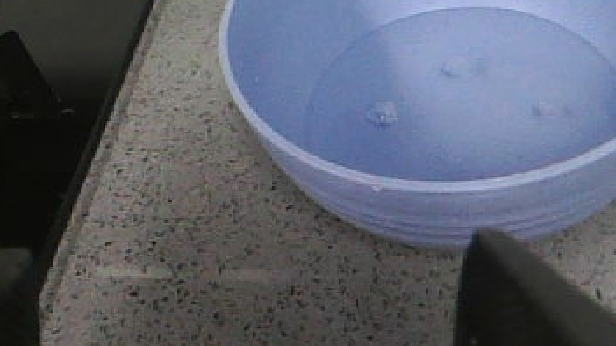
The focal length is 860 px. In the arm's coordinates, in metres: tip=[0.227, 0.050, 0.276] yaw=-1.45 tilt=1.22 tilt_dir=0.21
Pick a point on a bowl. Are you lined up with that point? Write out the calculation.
Bowl: pixel (467, 44)
Where the gripper would land, going straight down: below the picture
Gap right in the picture ≈ 0.057 m
Gap up in the picture ≈ 0.185 m
Picture right, in the arm's axes = (cos(yaw), sin(yaw)) = (cos(-1.45), sin(-1.45)) = (0.121, -0.993)
Picture up, in the arm's axes = (-sin(yaw), cos(yaw)) = (0.993, 0.121)
Move = gap right × picture right + gap up × picture up = 0.057 × (0.121, -0.993) + 0.185 × (0.993, 0.121) = (0.191, -0.034) m
New position = tip + move = (0.227, 0.050) + (0.191, -0.034) = (0.418, 0.016) m
Length of the move = √(0.191² + (-0.034)²) = 0.194 m
Lined up (within 0.02 m)? 0.194 ≥ 0.02, so no
